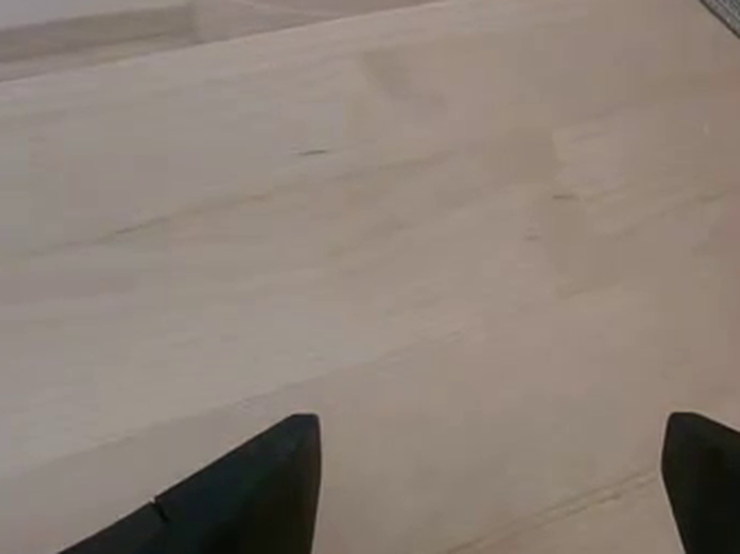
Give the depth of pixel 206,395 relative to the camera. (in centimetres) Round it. It's roughly 16 centimetres from the lens.
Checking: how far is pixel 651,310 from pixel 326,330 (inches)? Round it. ~3 inches
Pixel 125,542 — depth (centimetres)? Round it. Approximately 7 centimetres.
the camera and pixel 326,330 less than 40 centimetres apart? yes
